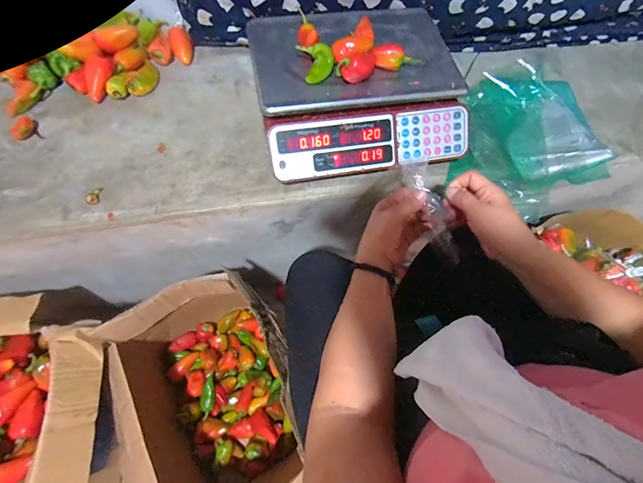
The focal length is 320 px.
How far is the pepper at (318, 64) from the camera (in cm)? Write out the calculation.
Edges: (312, 45), (322, 81)
Physical size ~ 6.0 cm
Apparent size = sqrt((322 - 312)**2 + (81 - 45)**2) = 37 px
Distance from the camera = focal length * physical size / apparent size = 320 * 6.0 / 37 = 51.9 cm
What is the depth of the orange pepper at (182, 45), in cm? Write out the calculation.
Edges: (174, 25), (189, 65)
Physical size ~ 8.9 cm
Apparent size = sqrt((189 - 174)**2 + (65 - 25)**2) = 43 px
Distance from the camera = focal length * physical size / apparent size = 320 * 8.9 / 43 = 66.2 cm
